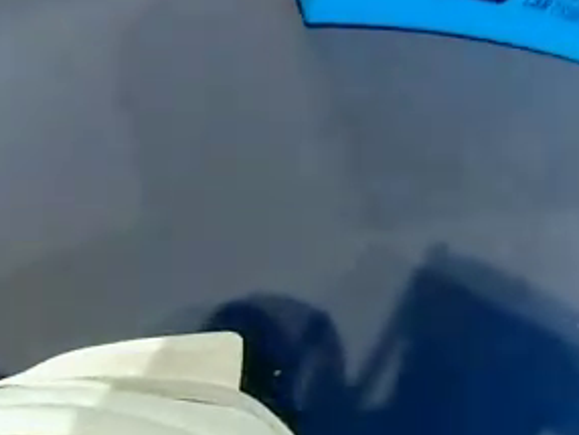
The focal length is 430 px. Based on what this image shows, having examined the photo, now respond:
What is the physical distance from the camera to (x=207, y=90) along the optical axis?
23.6 centimetres

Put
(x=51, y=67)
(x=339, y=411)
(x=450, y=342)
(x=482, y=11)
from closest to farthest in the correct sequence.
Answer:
(x=339, y=411) < (x=450, y=342) < (x=51, y=67) < (x=482, y=11)

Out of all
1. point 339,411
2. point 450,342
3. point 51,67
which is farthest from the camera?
point 51,67

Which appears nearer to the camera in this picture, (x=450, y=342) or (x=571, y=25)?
(x=450, y=342)

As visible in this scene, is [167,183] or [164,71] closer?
[167,183]

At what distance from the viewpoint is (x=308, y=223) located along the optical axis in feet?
0.711

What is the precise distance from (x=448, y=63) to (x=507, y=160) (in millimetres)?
81

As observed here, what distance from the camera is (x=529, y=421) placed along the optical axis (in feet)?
0.645

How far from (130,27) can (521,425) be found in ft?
1.126

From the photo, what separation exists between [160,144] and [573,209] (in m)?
0.270

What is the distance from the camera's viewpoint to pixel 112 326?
0.185 meters

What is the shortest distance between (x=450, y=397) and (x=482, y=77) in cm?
22.3

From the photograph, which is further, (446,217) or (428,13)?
(428,13)

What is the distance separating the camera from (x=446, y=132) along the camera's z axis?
253mm

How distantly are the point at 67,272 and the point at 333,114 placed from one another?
16.6 cm

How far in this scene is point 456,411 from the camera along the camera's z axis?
19.4 centimetres

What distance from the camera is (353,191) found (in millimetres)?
227

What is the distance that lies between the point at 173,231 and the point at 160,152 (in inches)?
1.78

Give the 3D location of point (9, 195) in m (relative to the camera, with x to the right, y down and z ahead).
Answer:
(-0.153, -0.021, 0.199)

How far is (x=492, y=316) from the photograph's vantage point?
0.215 meters

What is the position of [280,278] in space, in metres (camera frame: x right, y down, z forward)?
(-0.004, 0.029, 0.204)

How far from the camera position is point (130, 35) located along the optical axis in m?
0.245

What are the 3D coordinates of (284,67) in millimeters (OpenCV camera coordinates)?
(-4, -92, 250)
